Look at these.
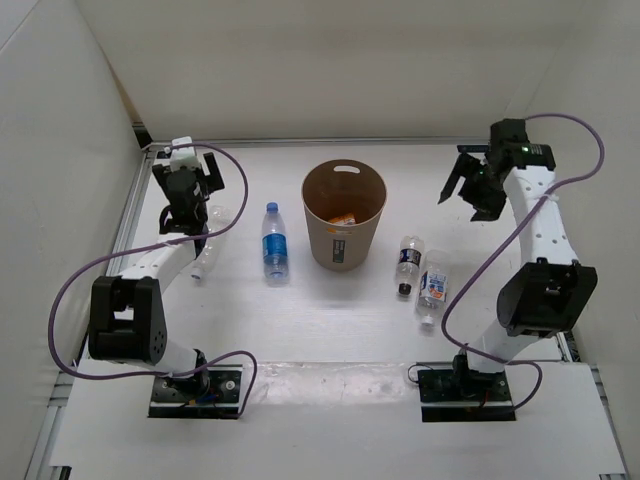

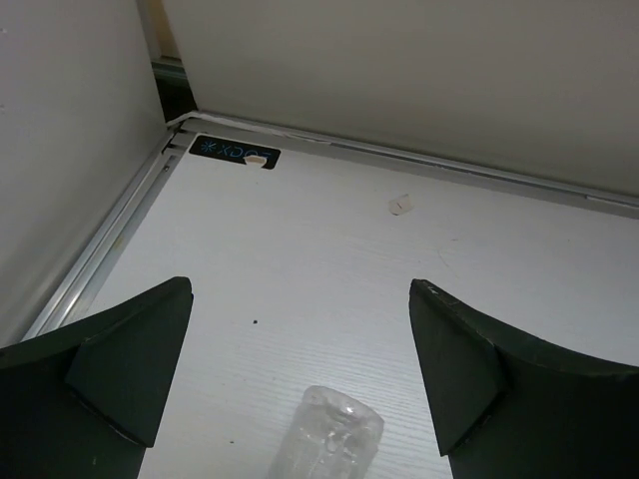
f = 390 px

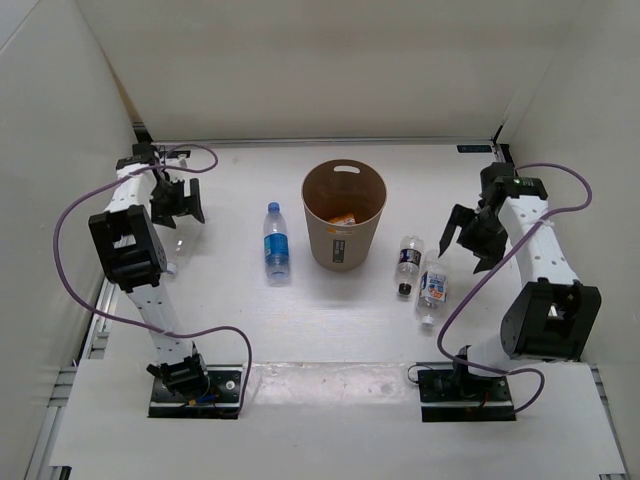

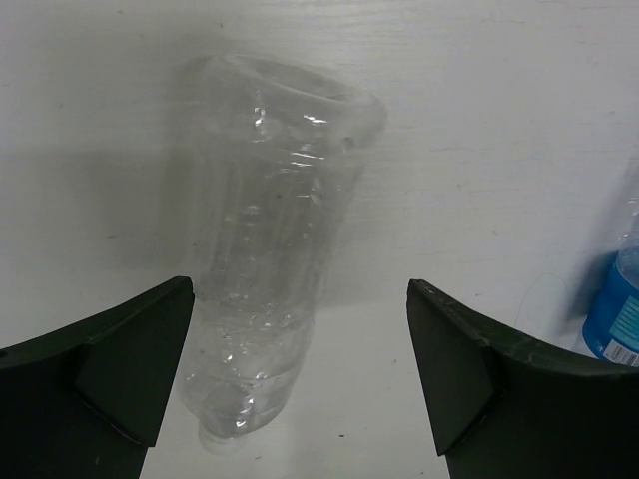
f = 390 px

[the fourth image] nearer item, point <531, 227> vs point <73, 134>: point <73, 134>
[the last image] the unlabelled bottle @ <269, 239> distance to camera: 20.0 cm
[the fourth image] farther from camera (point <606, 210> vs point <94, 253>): point <606, 210>
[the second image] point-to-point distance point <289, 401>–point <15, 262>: 29.0 cm
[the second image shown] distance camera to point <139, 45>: 45.1 cm
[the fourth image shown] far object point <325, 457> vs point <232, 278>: point <325, 457>
